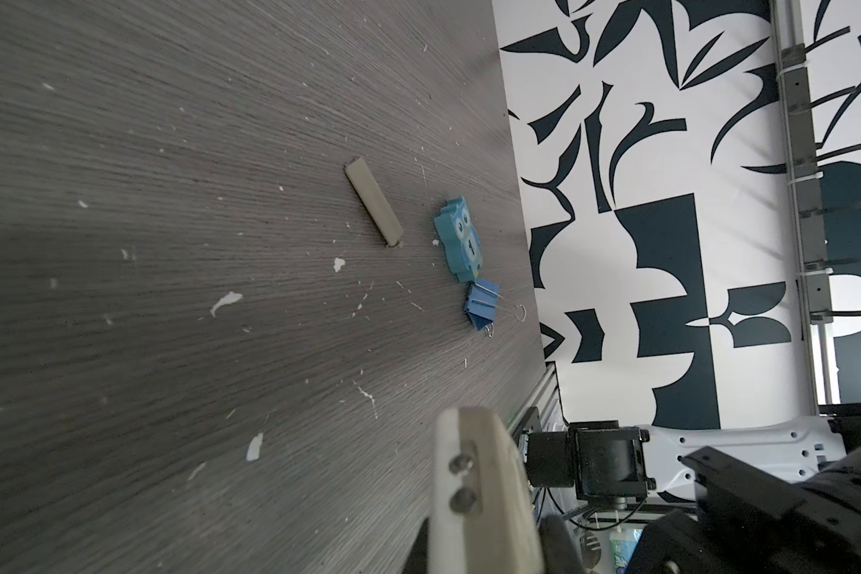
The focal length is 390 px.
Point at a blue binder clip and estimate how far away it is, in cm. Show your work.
Pixel: (480, 307)
Opposite edges: (475, 328), (488, 281)
Apparent size = sqrt((488 - 475)^2 + (328 - 281)^2) = 49 px
Physical size: about 5.0 cm
Depth = focal length * physical size / apparent size = 390 * 5.0 / 49 = 39.8 cm
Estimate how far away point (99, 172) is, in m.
0.13
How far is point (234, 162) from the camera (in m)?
0.18
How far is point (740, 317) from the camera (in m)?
0.67
